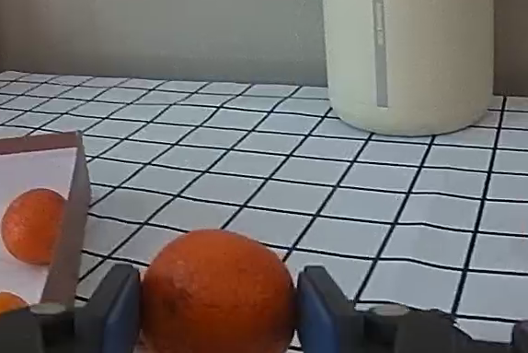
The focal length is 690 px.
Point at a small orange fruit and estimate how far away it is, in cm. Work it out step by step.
Location: (34, 217)
Edges: (21, 260), (40, 188)
Span in the image = sqrt((40 - 21)^2 + (260 - 188)^2) = 74 px
Physical span ≈ 4.0 cm
Depth = focal length * physical span / span in the image = 690 * 4.0 / 74 = 37.3 cm
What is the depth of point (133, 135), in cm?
55.5
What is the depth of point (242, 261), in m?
0.13
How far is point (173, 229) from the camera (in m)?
0.40
